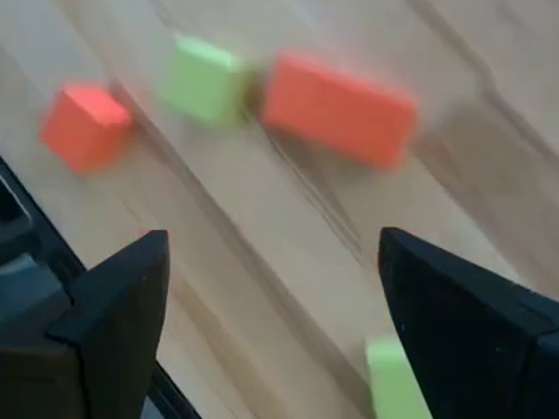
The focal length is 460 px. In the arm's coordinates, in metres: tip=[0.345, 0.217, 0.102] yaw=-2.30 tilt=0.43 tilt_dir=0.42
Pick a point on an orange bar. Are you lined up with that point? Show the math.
Orange bar: at (339, 110)
Spot straight below the gripper: (352, 169)
Error right in the image ≈ -0.004 m
Error up in the image ≈ 0.027 m
Image right, in the arm's axes = (cos(yaw), sin(yaw)) = (cos(-2.30), sin(-2.30)) = (-0.666, -0.746)
Image up, in the arm's axes = (-sin(yaw), cos(yaw)) = (0.746, -0.666)
Move = error right * image right + error up * image up = -0.004 * (-0.666, -0.746) + 0.027 * (0.746, -0.666) = (0.023, -0.015) m
Goal = tip + move = (0.345, 0.217) + (0.023, -0.015) = (0.368, 0.202) m
Distance to move = sqrt(0.023^2 + (-0.015)^2) = 0.027 m
Lined up (within 0.02 m)? 0.027 >= 0.02, so no
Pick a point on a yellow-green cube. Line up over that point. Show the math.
Yellow-green cube: at (203, 80)
Spot straight below the gripper: (352, 169)
Error right in the image ≈ -0.058 m
Error up in the image ≈ 0.039 m
Image right, in the arm's axes = (cos(yaw), sin(yaw)) = (cos(-2.30), sin(-2.30)) = (-0.666, -0.746)
Image up, in the arm's axes = (-sin(yaw), cos(yaw)) = (0.746, -0.666)
Move = error right * image right + error up * image up = -0.058 * (-0.666, -0.746) + 0.039 * (0.746, -0.666) = (0.068, 0.017) m
Goal = tip + move = (0.345, 0.217) + (0.068, 0.017) = (0.413, 0.234) m
Distance to move = sqrt(0.068^2 + 0.017^2) = 0.070 m
Lined up before moving (within 0.02 m)? 0.070 >= 0.02, so no
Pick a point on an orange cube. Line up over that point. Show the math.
Orange cube: at (84, 126)
Spot straight below the gripper: (352, 169)
Error right in the image ≈ -0.121 m
Error up in the image ≈ 0.018 m
Image right, in the arm's axes = (cos(yaw), sin(yaw)) = (cos(-2.30), sin(-2.30)) = (-0.666, -0.746)
Image up, in the arm's axes = (-sin(yaw), cos(yaw)) = (0.746, -0.666)
Move = error right * image right + error up * image up = -0.121 * (-0.666, -0.746) + 0.018 * (0.746, -0.666) = (0.094, 0.078) m
Goal = tip + move = (0.345, 0.217) + (0.094, 0.078) = (0.439, 0.295) m
Distance to move = sqrt(0.094^2 + 0.078^2) = 0.122 m
Lined up before moving (within 0.02 m)? 0.122 >= 0.02, so no
